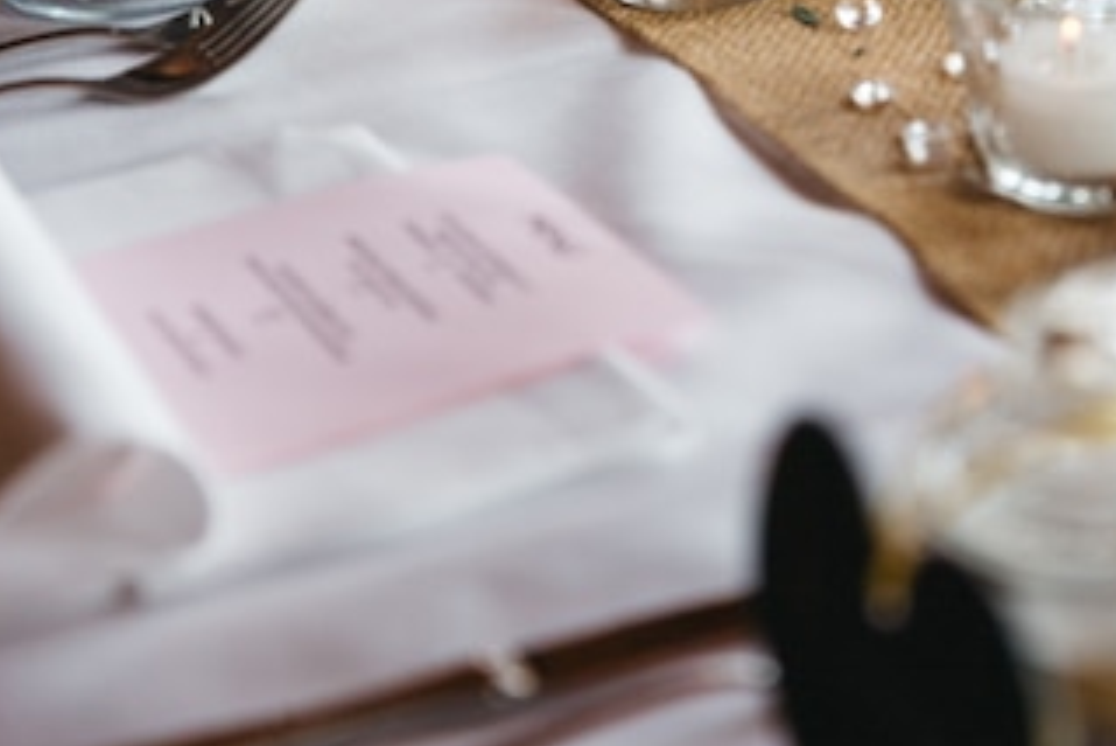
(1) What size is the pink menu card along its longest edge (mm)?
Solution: about 134 mm
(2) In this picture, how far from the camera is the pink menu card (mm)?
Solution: about 1139 mm
